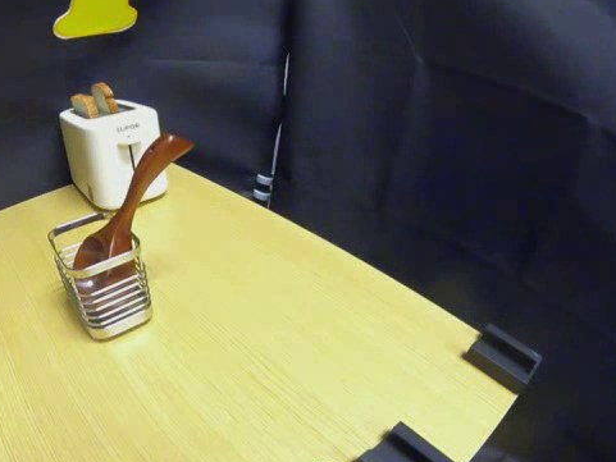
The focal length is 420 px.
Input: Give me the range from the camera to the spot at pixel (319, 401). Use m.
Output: Depth: 0.303 m.
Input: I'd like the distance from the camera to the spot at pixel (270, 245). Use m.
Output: The camera is 0.522 m from the spot at pixel (270, 245).
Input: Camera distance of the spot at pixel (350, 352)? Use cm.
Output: Maybe 35.7 cm.
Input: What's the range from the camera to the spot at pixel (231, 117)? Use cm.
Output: 80.5 cm.
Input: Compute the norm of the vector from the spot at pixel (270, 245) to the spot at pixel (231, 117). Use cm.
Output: It's about 41.3 cm.
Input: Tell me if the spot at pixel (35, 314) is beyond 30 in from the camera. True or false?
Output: false
